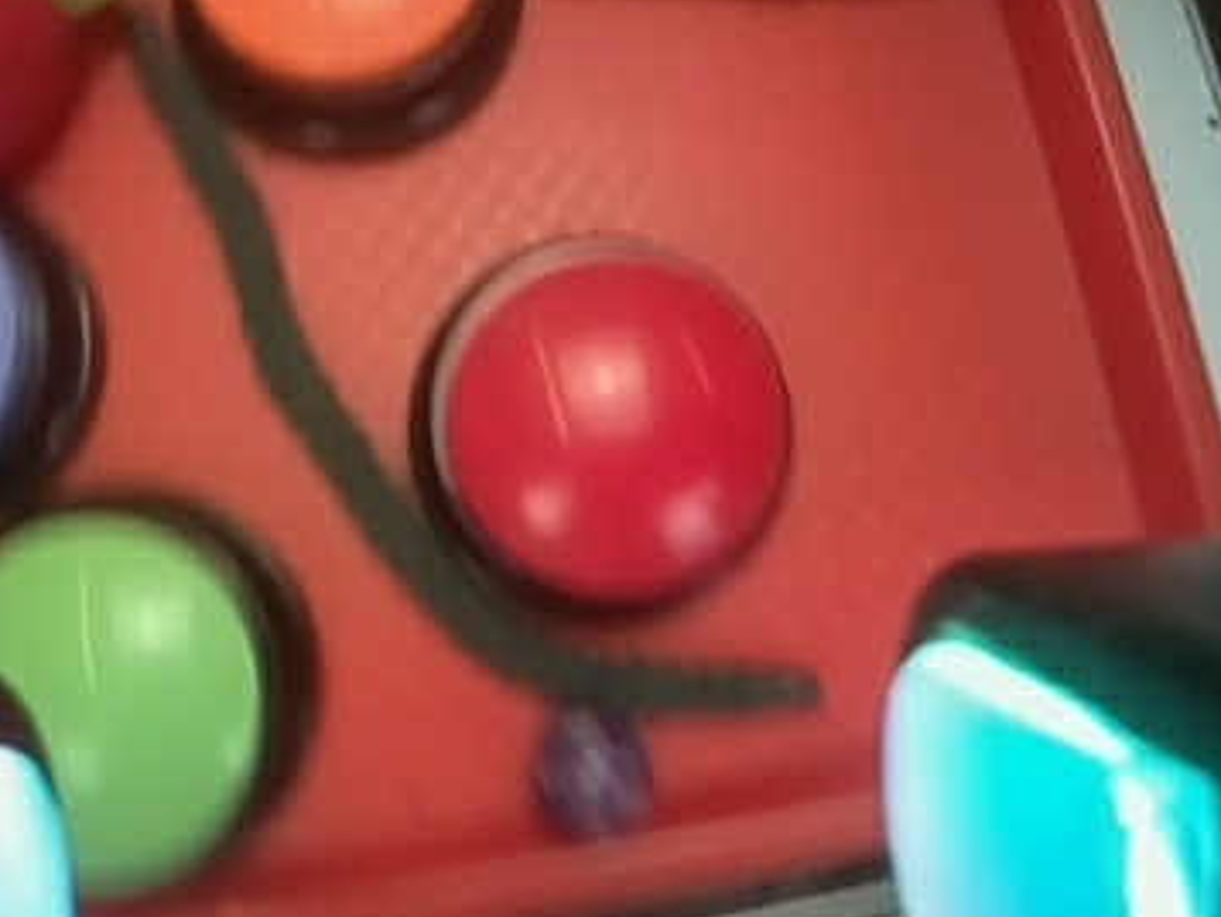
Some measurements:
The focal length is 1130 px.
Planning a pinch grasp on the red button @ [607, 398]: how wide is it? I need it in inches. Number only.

3.0

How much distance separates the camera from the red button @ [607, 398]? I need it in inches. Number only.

9.3

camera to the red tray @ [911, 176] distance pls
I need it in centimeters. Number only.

27.6

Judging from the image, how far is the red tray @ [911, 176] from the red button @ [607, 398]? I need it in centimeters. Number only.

10.2

